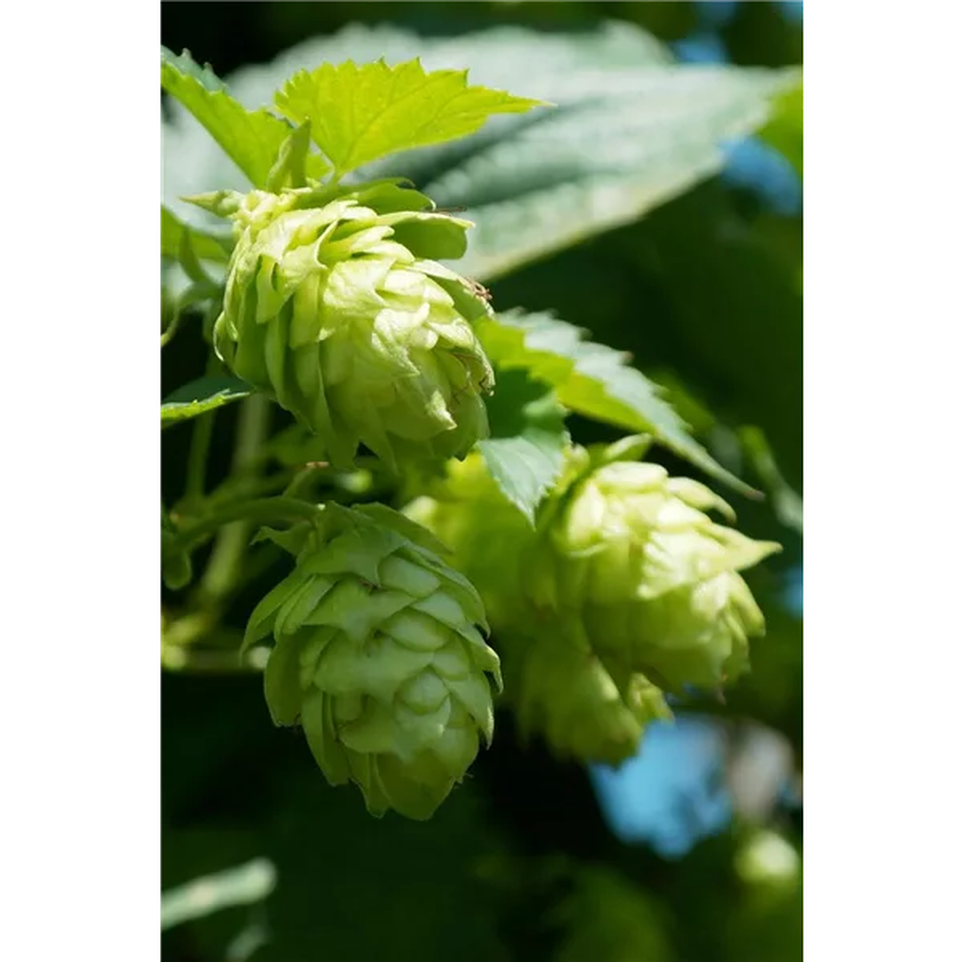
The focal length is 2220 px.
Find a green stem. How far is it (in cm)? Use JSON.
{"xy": [239, 531], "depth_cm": 31.3}
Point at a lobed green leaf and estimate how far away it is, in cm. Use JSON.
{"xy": [595, 382], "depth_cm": 26.6}
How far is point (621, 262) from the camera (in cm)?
36.6
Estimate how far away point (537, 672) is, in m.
0.276
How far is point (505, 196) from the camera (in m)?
0.325
